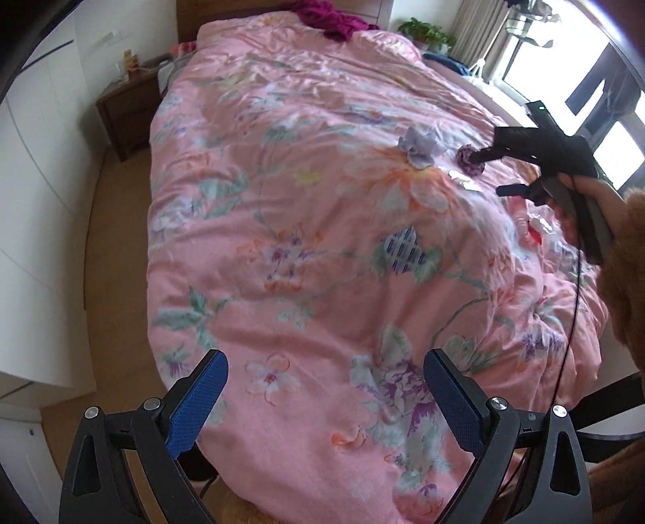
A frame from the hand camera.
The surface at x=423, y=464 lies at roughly 201 millimetres from the camera.
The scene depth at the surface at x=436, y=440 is 218 millimetres.
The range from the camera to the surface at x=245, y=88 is 487 millimetres.
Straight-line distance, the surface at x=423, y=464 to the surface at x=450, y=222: 290 millimetres.
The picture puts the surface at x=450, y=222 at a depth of 276 millimetres.
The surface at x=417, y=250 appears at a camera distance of 282 millimetres.
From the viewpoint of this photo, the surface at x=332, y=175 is 332 millimetres away.
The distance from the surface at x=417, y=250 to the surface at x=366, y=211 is 82 millimetres.
